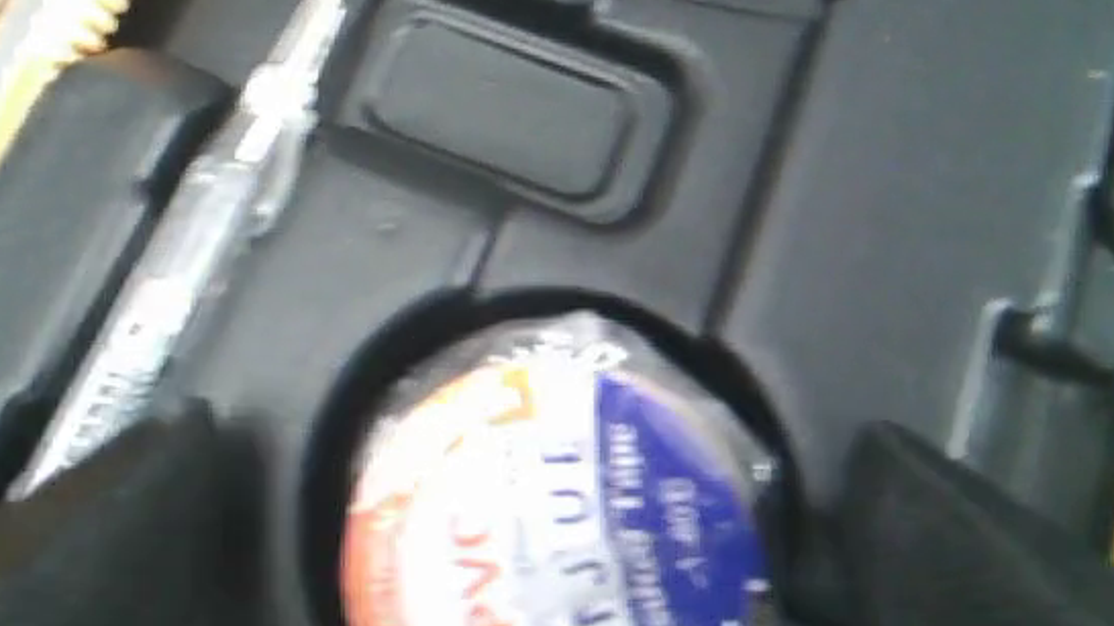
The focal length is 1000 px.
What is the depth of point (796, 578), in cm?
12.4
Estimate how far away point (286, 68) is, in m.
0.146
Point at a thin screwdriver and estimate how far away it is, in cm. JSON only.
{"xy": [249, 172], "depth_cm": 14.0}
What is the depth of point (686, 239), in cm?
13.9
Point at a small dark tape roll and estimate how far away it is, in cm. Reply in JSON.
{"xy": [562, 529], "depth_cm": 11.2}
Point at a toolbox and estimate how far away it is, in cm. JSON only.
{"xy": [923, 90], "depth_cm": 14.3}
